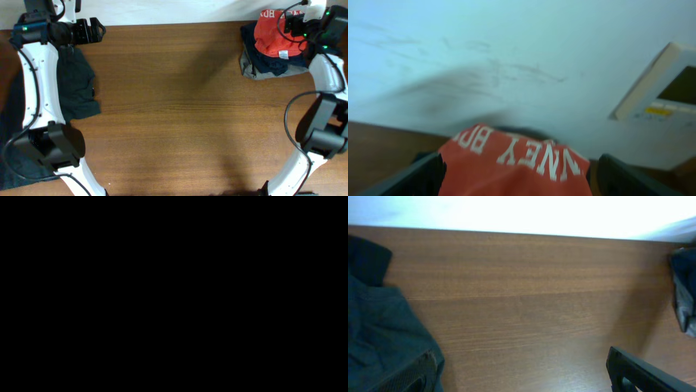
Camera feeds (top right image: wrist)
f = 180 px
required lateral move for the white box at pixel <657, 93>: Right
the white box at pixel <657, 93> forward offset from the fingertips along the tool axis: 13.8 cm
